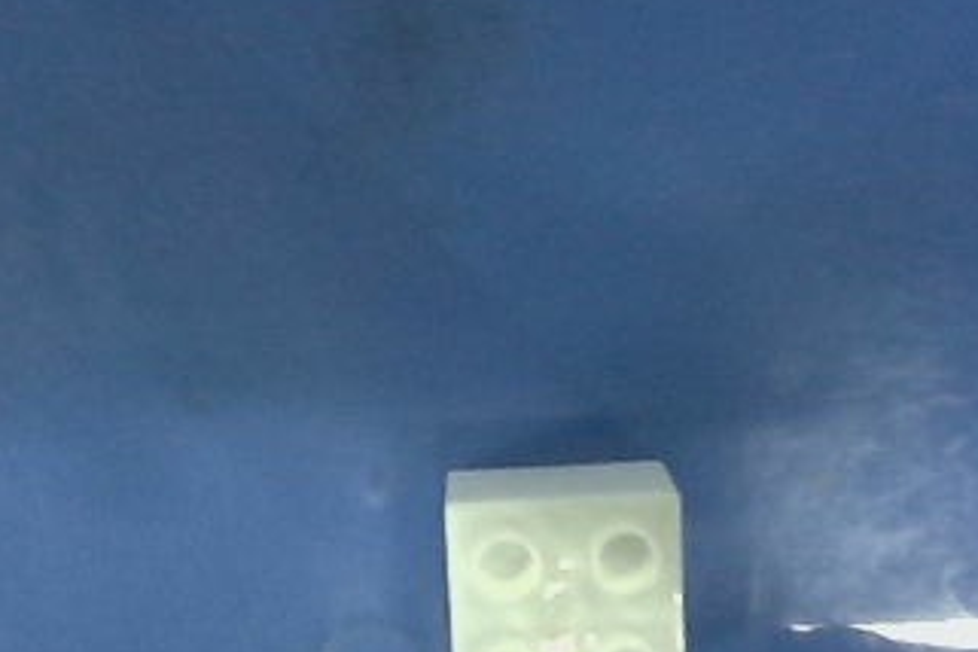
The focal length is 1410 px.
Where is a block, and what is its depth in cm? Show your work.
Pixel: (562, 559)
Opposite edges: (448, 598), (679, 588)
Span in the image = sqrt((679 - 448)**2 + (598 - 588)**2) = 231 px
True span ~ 3.2 cm
Depth = focal length * true span / span in the image = 1410 * 3.2 / 231 = 19.5 cm
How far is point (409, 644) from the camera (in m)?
0.21
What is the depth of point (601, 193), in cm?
20.4
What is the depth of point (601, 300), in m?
0.21
